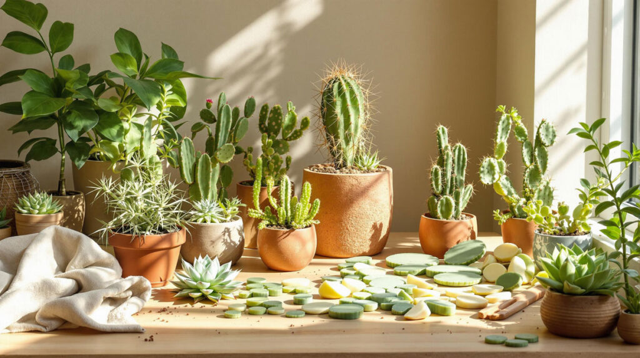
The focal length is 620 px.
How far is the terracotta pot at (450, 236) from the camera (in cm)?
199.9
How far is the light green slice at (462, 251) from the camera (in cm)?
189.5
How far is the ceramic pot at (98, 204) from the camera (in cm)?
215.8
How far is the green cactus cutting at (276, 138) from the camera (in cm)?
218.2
